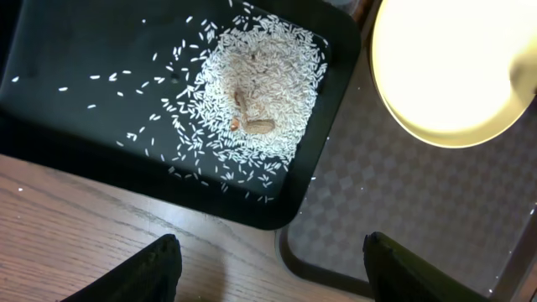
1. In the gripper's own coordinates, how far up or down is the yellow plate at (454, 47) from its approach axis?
up by 4.7 cm
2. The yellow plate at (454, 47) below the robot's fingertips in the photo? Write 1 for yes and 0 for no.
0
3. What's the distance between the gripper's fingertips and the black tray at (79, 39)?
approximately 23.3 cm
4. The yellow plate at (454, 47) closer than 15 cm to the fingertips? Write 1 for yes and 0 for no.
0
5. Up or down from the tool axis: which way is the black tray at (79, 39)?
up
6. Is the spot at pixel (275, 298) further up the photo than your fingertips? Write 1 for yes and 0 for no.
0
